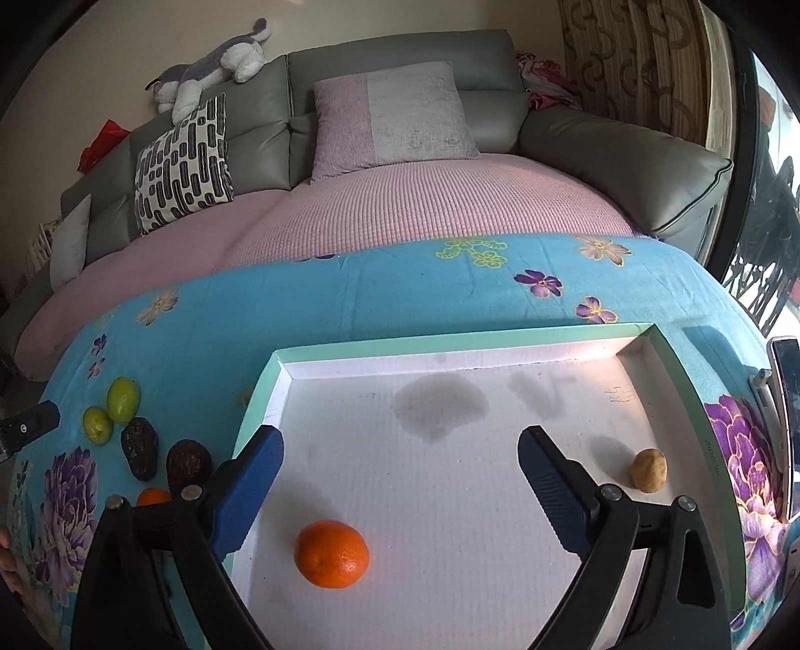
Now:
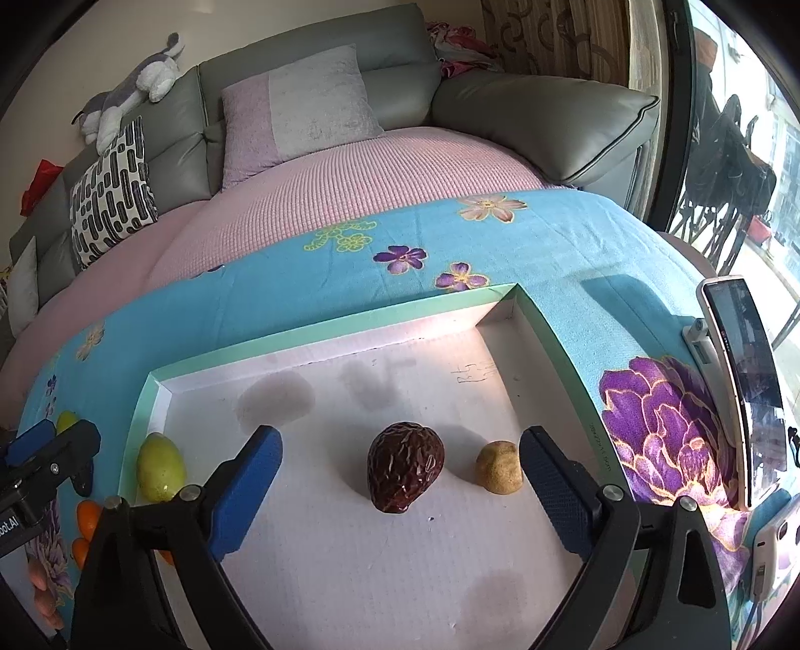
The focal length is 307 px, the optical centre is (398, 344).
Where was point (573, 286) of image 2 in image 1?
[678, 331]
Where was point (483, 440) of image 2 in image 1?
[632, 451]
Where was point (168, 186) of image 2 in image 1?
[246, 168]
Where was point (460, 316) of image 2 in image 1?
[609, 344]
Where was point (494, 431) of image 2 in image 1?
[639, 444]
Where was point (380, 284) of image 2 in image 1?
[527, 304]
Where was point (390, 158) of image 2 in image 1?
[498, 182]
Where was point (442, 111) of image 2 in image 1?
[531, 143]
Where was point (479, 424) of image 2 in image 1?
[629, 438]
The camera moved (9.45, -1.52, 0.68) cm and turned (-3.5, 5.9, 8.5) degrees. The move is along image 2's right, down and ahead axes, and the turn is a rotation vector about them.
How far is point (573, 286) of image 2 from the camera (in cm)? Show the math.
Match in image 1: (678, 331)
Lens distortion: too large to triangulate
Estimated depth ~ 21.4 cm
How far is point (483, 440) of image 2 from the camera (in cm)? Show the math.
Match in image 1: (632, 451)
Lens distortion: too large to triangulate
Estimated depth ~ 15.4 cm
